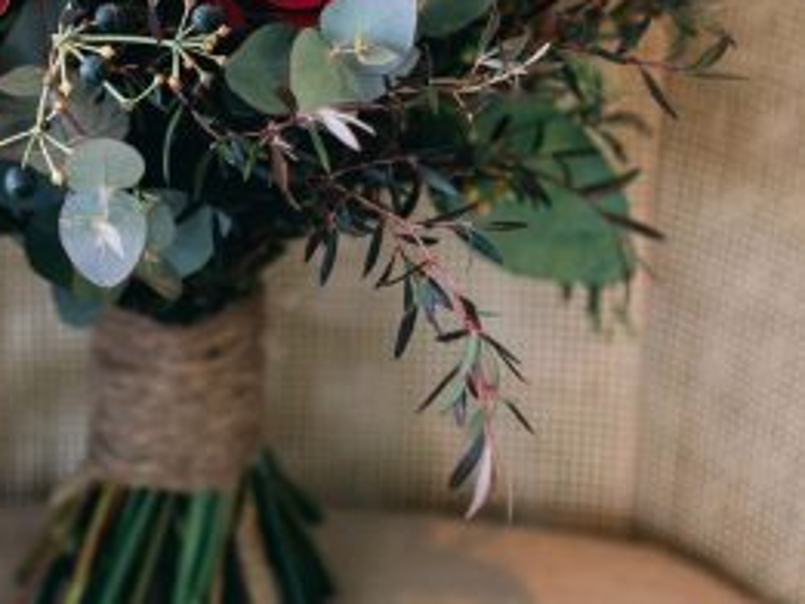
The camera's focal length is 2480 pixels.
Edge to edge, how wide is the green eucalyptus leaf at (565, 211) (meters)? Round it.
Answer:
Looks like 0.06 meters.
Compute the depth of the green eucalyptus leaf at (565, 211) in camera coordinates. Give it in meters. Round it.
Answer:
Estimated at 1.13 meters.
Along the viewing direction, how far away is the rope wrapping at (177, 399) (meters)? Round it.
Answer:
The depth is 1.12 meters.
